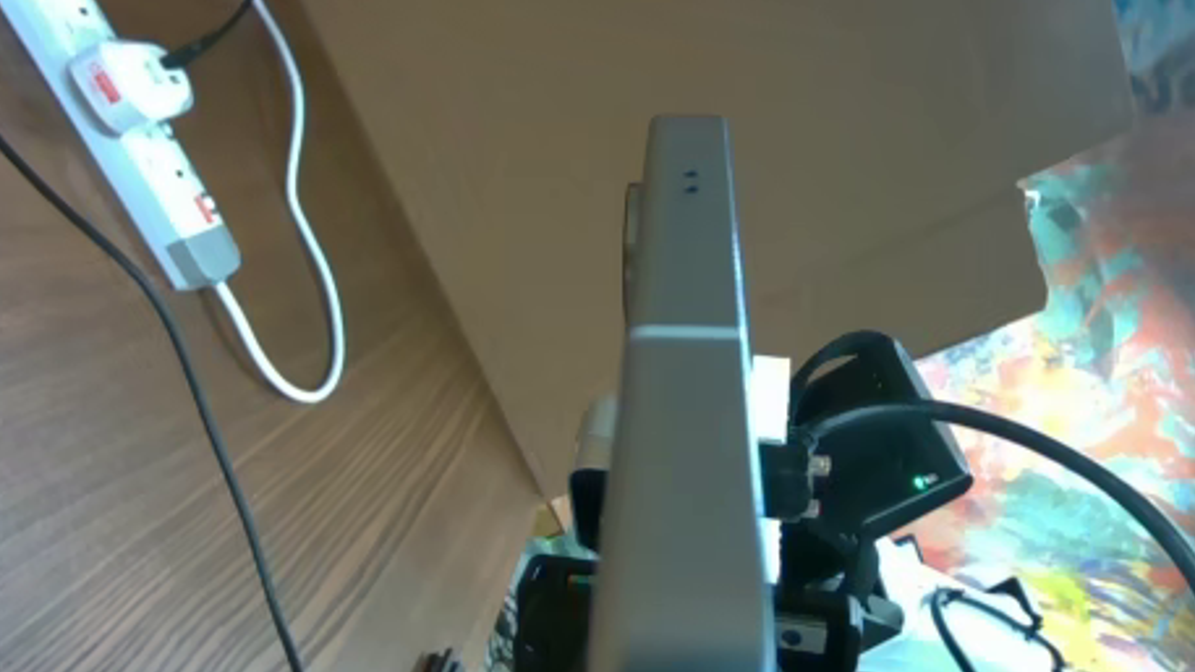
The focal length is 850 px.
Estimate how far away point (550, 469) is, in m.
1.064
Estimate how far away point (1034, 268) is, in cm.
95.9
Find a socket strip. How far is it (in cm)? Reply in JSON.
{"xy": [48, 3], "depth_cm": 48.9}
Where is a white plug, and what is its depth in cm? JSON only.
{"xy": [134, 90], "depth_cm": 49.4}
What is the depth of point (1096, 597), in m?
2.723
